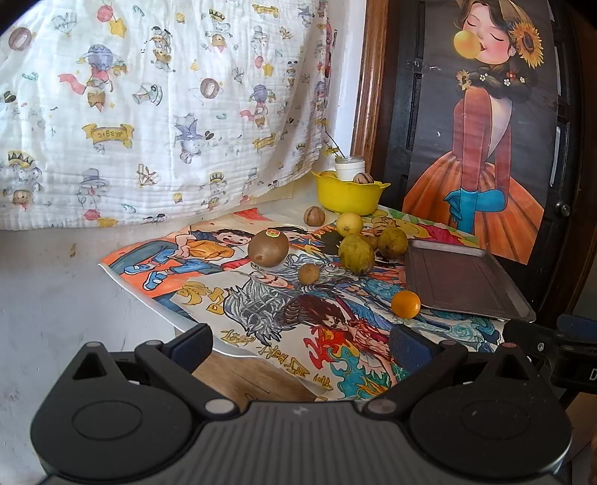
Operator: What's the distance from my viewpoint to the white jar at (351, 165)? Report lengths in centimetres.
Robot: 67.8cm
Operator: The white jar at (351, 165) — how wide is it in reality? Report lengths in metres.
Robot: 0.077m
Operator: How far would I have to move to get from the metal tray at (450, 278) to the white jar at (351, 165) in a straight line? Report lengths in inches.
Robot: 15.7in
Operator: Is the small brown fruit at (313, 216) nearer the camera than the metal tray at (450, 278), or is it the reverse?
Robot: the metal tray
